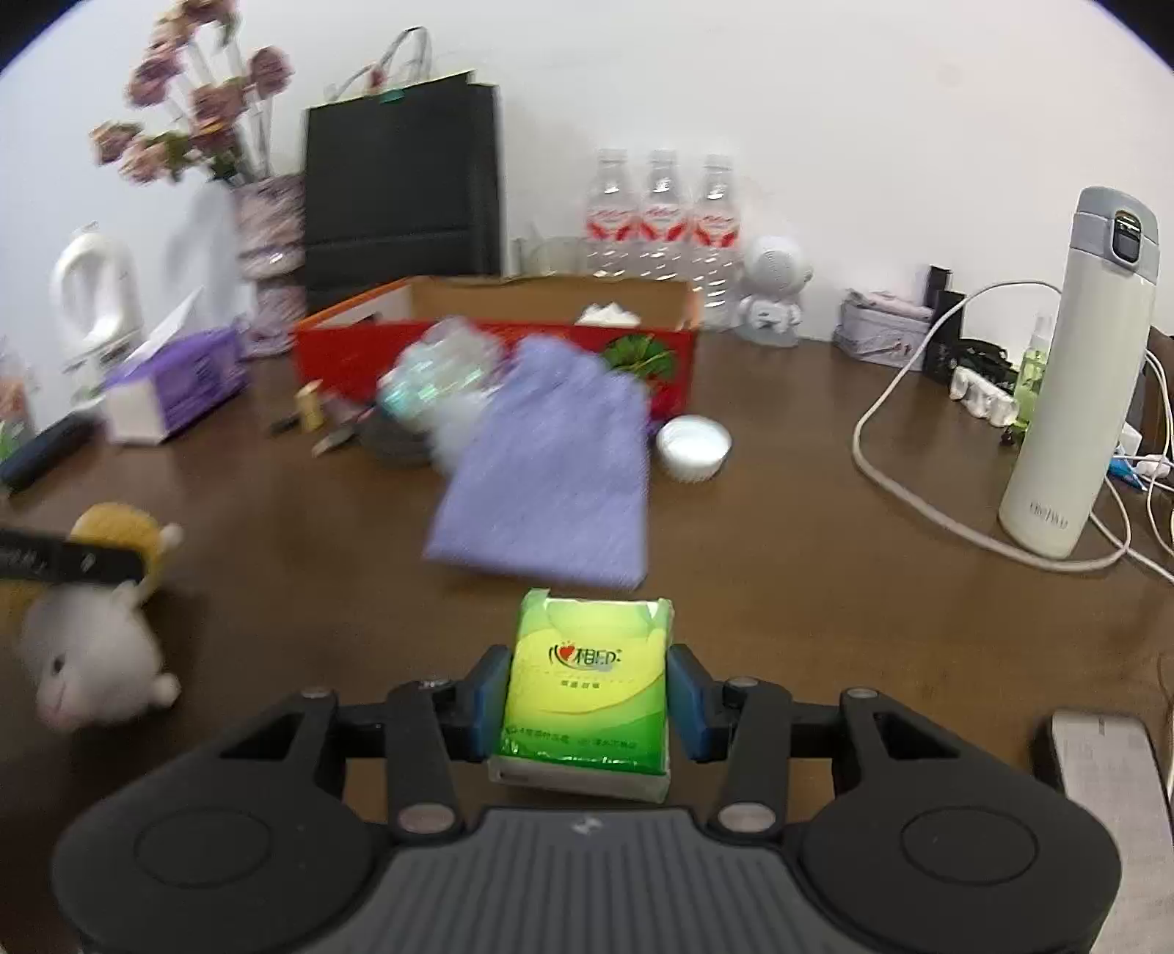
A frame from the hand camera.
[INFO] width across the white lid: 4.3 cm
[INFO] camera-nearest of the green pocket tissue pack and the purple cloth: the green pocket tissue pack
